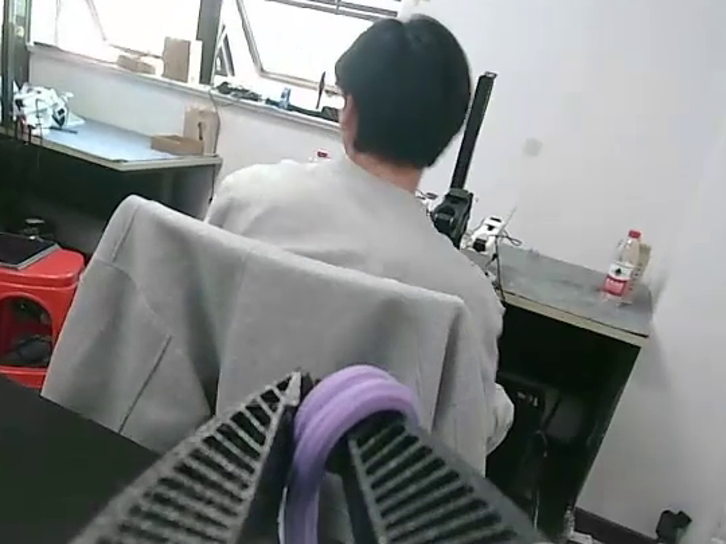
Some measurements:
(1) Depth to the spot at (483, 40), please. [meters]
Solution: Roughly 2.16 m.
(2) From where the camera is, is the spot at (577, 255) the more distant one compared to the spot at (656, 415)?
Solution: yes
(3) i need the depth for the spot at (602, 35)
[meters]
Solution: Its depth is about 2.03 m.
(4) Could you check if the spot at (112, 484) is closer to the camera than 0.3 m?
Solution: no
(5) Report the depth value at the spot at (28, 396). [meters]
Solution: Its depth is about 0.71 m.
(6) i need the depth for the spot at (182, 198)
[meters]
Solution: Somewhere near 2.80 m.
